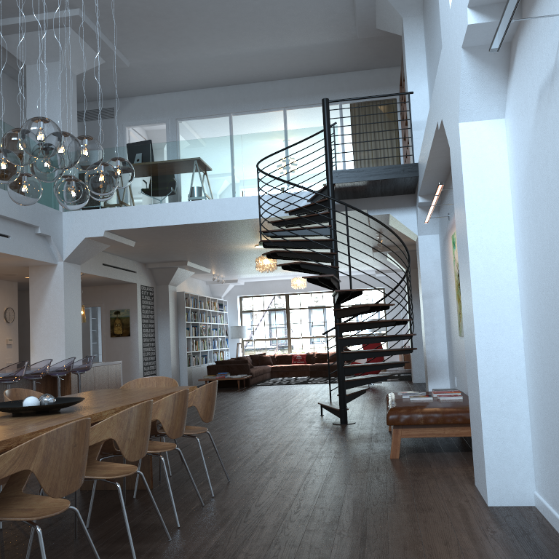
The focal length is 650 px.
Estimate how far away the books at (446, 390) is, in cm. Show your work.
Endpoints: (431, 390), (458, 390)
Physical size ≈ 29.9 cm
Apparent size = 458 - 431 = 27 px
Depth = focal length × physical size / apparent size = 650 × 29.9 / 27 = 719.8 cm
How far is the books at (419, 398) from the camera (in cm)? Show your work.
Endpoints: (409, 398), (433, 399)
Physical size ≈ 23.9 cm
Apparent size = √((433 - 409)² + (399 - 398)²) = 24 px
Depth = focal length × physical size / apparent size = 650 × 23.9 / 24 = 647.3 cm
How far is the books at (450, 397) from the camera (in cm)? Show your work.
Endpoints: (438, 398), (462, 397)
Physical size ≈ 24.8 cm
Apparent size = √((462 - 438)² + (398 - 397)²) = 24 px
Depth = focal length × physical size / apparent size = 650 × 24.8 / 24 = 671.7 cm
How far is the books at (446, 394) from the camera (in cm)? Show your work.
Endpoints: (432, 393), (461, 394)
Physical size ≈ 30.4 cm
Apparent size = √((461 - 432)² + (394 - 393)²) = 29 px
Depth = focal length × physical size / apparent size = 650 × 30.4 / 29 = 681.4 cm
